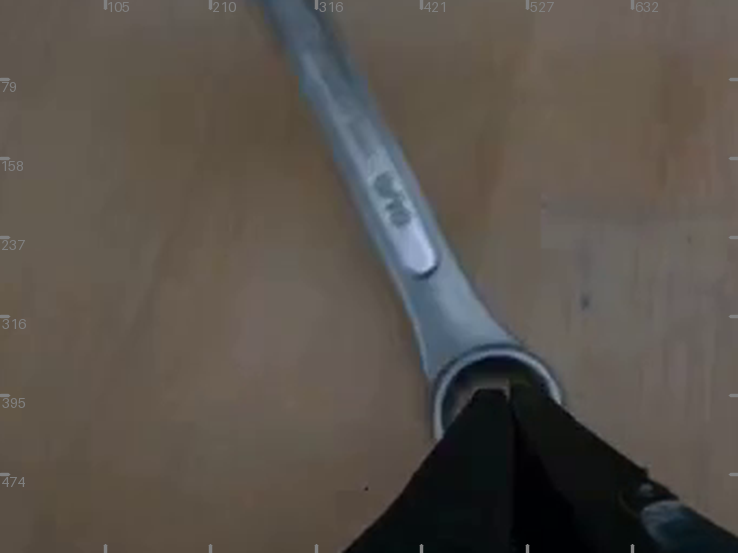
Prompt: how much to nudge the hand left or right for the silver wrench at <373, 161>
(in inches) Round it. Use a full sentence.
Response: Taken left-right from the claw, the silver wrench at <373, 161> is located 1 inch to the left.

